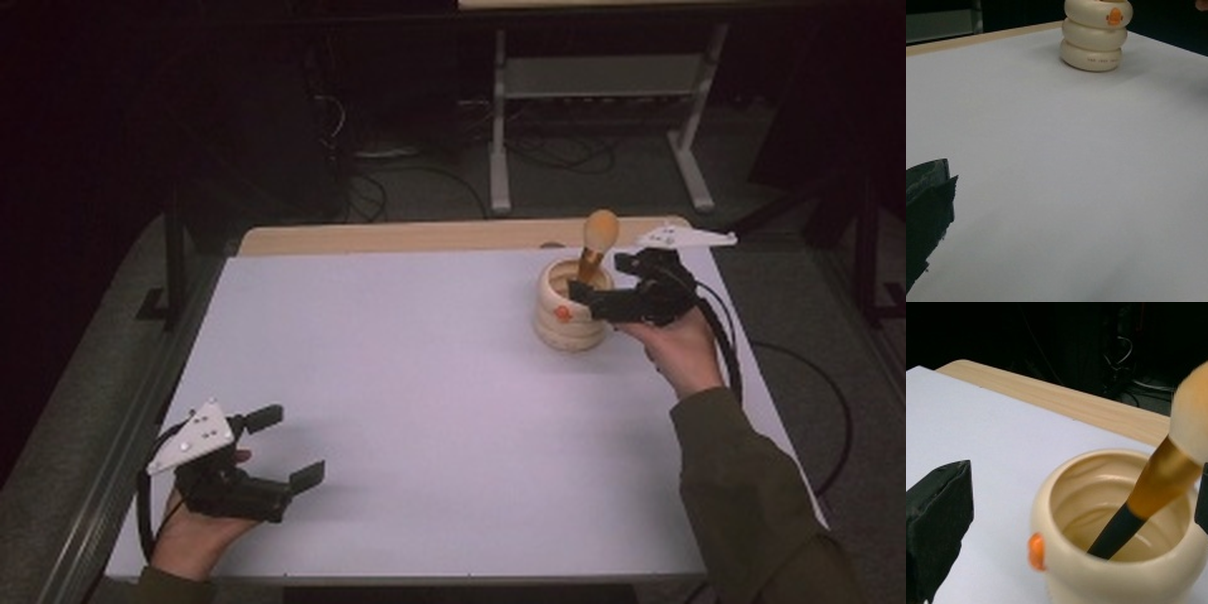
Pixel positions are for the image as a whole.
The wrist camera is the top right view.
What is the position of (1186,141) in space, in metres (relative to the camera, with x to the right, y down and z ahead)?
(0.147, -0.011, 0.308)

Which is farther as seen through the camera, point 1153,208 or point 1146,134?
point 1146,134

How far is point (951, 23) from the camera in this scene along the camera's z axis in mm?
1696

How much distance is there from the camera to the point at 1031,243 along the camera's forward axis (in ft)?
0.619

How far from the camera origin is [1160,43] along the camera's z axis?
585 millimetres

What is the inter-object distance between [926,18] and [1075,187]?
1738 mm

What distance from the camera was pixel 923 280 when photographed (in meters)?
0.162

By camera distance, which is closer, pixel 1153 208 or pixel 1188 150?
pixel 1153 208

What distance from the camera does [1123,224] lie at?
21.0cm

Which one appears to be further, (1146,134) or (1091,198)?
(1146,134)

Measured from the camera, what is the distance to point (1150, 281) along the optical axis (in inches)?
6.96

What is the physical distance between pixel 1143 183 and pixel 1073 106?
0.137 metres

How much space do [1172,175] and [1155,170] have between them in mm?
16

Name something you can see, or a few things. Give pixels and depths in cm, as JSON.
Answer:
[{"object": "pot", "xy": [1095, 34], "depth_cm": 38.8}]

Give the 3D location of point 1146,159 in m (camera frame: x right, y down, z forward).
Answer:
(0.091, 0.008, 0.275)

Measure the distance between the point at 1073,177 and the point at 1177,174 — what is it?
0.337 feet

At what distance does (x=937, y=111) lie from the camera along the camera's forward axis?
0.981ft

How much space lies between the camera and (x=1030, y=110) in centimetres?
32.1
